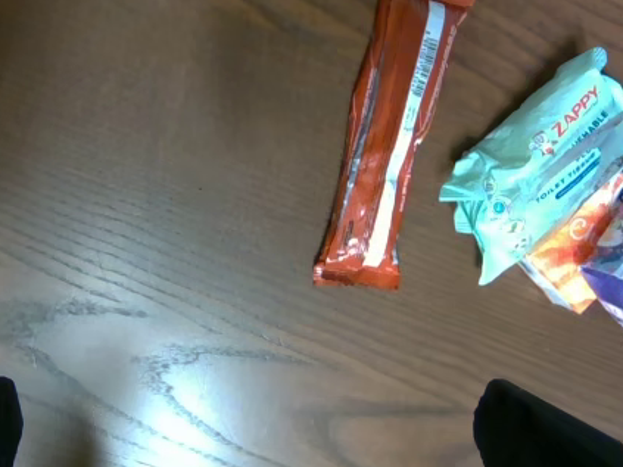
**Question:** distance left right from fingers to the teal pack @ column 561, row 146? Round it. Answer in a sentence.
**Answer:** It comes to 7 inches to the right.

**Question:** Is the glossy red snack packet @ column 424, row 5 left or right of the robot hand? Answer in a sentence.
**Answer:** Pretty sure it's right.

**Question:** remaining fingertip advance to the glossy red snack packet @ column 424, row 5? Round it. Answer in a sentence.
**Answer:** That'd be 8 inches.

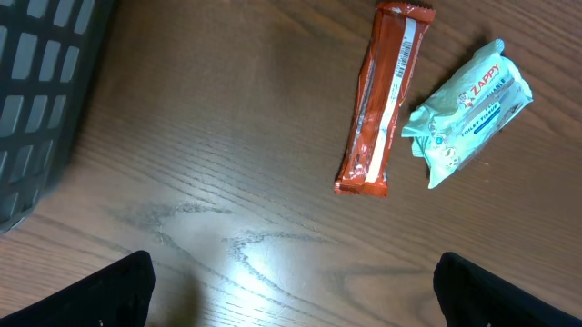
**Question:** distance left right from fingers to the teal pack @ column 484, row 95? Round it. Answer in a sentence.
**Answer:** It comes to 6 inches to the right.

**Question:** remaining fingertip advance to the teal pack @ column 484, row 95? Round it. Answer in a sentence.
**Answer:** That'd be 7 inches.

